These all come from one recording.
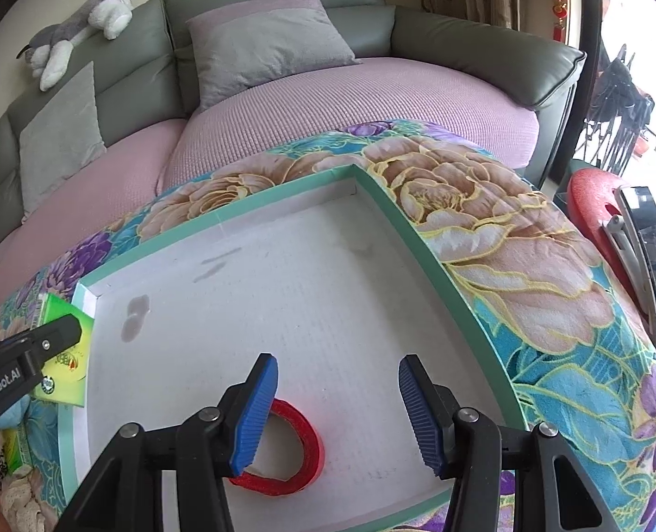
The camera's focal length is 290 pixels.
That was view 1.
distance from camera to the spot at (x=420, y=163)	26.1 cm
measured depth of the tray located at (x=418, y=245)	16.9 cm
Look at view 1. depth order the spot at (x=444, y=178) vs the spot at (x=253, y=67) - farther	the spot at (x=253, y=67)
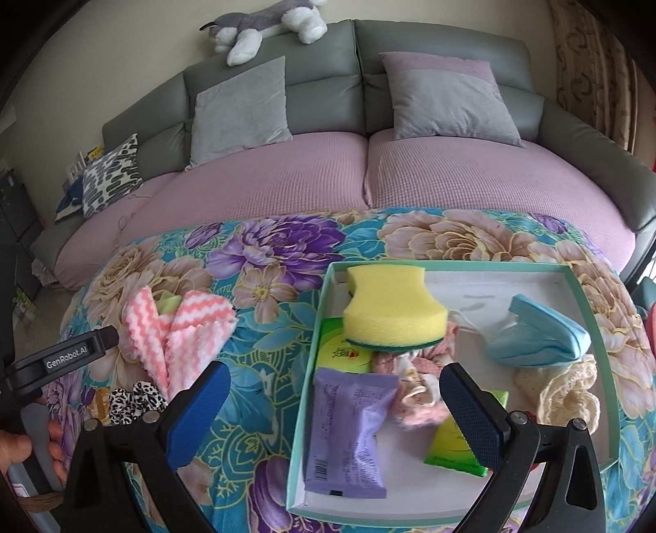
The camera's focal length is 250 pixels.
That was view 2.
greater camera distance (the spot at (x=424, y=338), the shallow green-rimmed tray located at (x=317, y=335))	the shallow green-rimmed tray located at (x=317, y=335)
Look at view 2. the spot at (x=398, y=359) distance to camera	17.8 cm
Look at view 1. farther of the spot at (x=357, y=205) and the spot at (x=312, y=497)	the spot at (x=357, y=205)
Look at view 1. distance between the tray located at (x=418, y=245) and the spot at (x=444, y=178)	10.9 cm
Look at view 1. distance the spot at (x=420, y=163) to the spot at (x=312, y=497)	28.6 cm
